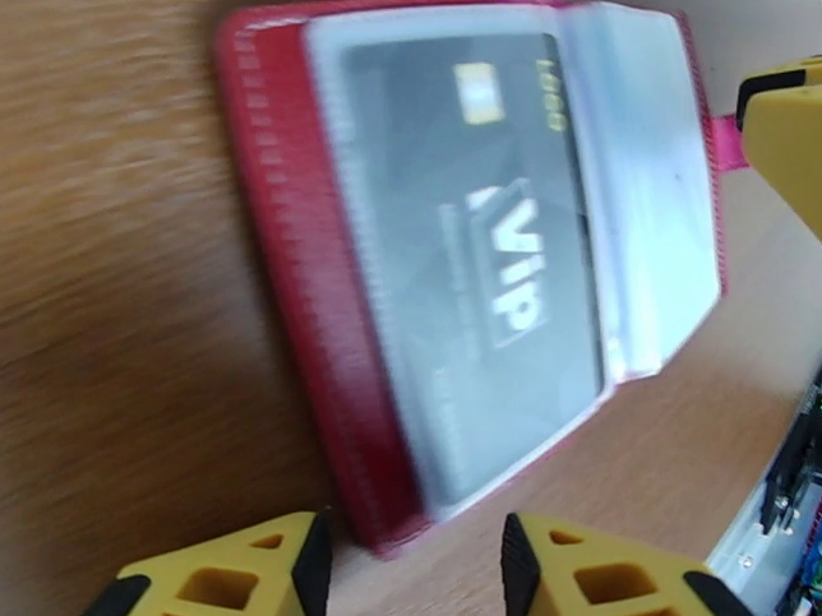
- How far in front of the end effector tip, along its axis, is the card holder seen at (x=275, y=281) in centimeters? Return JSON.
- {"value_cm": 1.4}
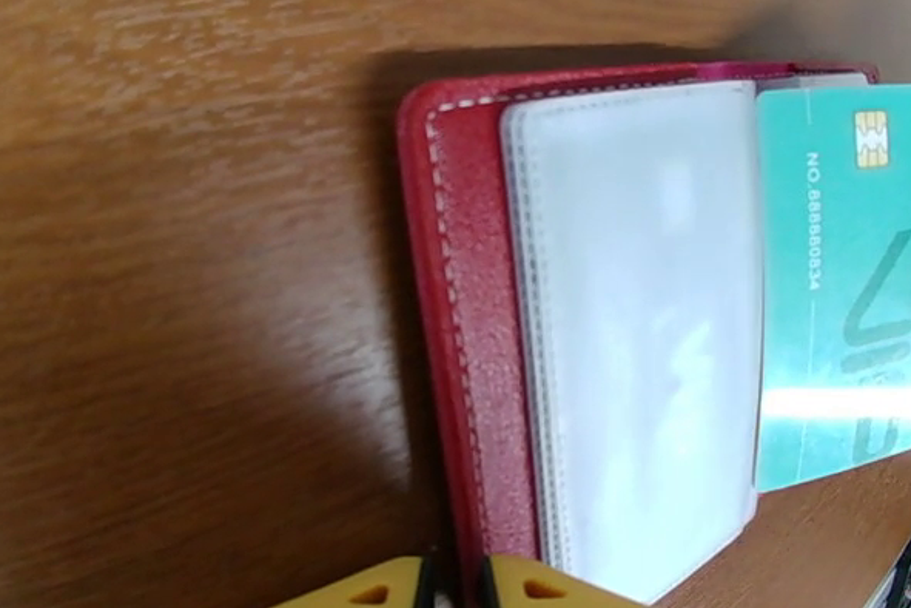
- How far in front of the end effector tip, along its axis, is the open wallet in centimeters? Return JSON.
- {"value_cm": 1.1}
